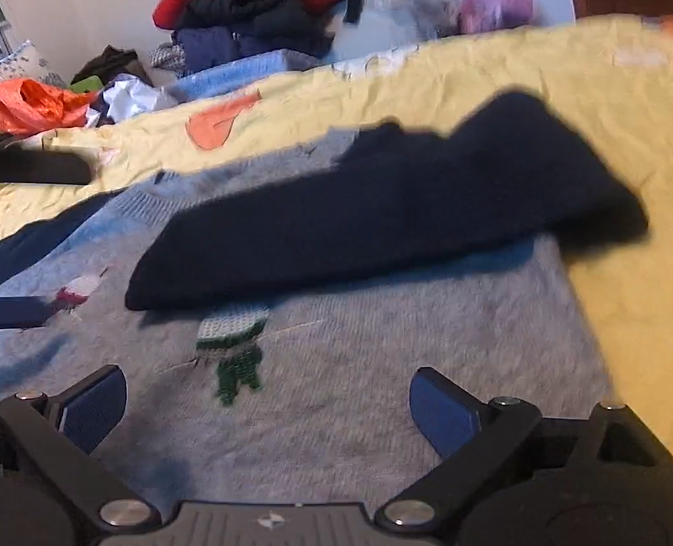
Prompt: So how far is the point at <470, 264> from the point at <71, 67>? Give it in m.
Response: 2.880

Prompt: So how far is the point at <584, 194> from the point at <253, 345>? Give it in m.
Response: 0.156

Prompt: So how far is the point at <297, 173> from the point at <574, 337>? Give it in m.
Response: 0.240

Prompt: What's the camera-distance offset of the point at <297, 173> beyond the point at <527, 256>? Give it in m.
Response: 0.156

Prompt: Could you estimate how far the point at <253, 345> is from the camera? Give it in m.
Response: 0.198

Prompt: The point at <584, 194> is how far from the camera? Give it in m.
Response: 0.189

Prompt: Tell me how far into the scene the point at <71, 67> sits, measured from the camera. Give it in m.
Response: 2.306

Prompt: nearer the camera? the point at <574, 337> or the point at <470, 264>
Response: point at <574, 337>

